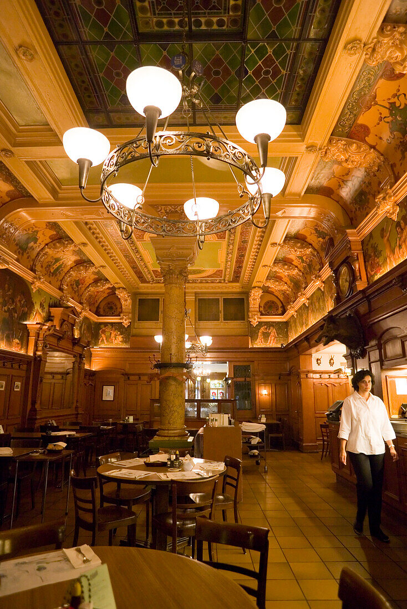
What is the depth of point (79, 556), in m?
1.705
